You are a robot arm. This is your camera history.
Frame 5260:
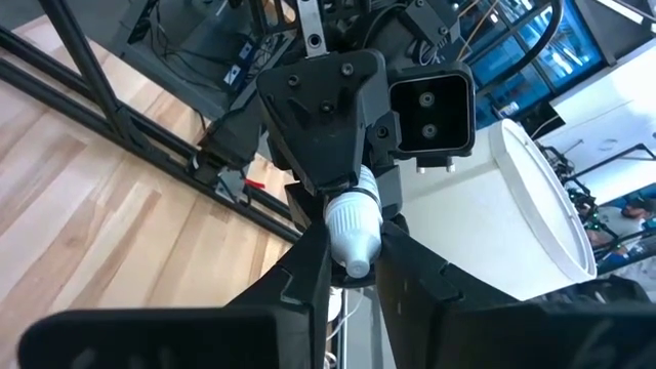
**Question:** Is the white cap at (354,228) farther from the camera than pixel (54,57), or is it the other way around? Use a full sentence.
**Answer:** Of the white cap at (354,228) and pixel (54,57), the camera is farther from pixel (54,57).

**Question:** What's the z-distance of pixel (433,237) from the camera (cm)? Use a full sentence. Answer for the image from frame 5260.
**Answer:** The picture puts pixel (433,237) at a depth of 41.3 cm.

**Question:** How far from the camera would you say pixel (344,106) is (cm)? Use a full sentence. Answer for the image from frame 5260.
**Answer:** Looking through the camera, pixel (344,106) is about 13.9 cm away.

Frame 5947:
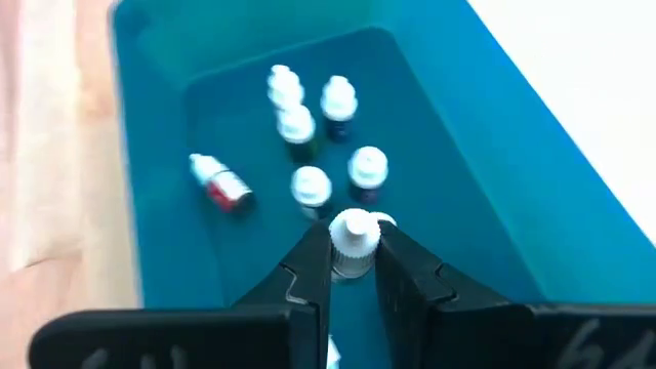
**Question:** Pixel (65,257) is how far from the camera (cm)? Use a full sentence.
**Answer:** From the viewpoint of this photo, pixel (65,257) is 19.8 cm away.

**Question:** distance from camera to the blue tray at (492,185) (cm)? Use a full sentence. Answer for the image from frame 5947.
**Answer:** Judging by eye, the blue tray at (492,185) is 19.7 cm from the camera.

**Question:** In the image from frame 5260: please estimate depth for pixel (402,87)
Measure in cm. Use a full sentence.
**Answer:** The distance from the camera to pixel (402,87) is 18.0 cm.

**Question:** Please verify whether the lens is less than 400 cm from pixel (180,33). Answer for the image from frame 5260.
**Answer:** yes

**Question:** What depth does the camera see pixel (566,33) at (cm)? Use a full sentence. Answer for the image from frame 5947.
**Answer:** Pixel (566,33) has a depth from the camera of 25.1 cm.

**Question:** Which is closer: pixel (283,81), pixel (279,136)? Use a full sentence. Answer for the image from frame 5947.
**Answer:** Of pixel (283,81) and pixel (279,136), the one in front from the camera's view is pixel (283,81).

